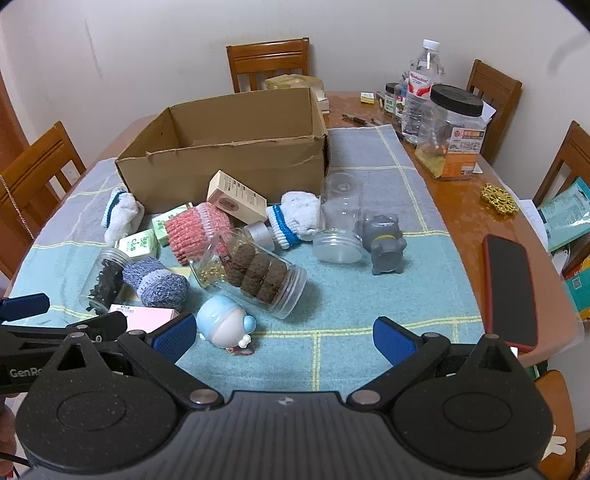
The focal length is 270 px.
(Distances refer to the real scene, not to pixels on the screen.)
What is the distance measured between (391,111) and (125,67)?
137.4cm

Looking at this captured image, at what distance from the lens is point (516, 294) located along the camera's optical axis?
0.237 metres

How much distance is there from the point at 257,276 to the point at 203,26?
1344 millimetres

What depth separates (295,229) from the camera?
12.36 inches

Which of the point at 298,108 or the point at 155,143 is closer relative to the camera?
the point at 155,143

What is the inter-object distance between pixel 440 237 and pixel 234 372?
0.294 m

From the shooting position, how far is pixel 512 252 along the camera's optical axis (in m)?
0.275

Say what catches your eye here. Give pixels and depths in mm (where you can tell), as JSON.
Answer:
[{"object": "clear empty jar", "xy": [339, 222]}, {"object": "grey toy", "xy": [384, 240], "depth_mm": 277}, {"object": "red-edged phone", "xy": [511, 292], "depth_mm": 240}]

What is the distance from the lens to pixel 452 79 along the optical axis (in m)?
1.035

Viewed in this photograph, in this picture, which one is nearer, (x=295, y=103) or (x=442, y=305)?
(x=442, y=305)

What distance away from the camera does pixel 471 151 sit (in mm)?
352

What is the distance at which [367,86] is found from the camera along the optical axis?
1166 millimetres

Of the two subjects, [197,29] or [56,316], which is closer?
[56,316]

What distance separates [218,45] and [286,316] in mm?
1339

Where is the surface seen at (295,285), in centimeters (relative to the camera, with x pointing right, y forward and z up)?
(0.9, 23.9, -2.8)

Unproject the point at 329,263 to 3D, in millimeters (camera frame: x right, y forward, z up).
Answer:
(51, 310, -12)

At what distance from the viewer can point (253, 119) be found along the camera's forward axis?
482 millimetres

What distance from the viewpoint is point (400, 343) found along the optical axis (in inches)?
4.02
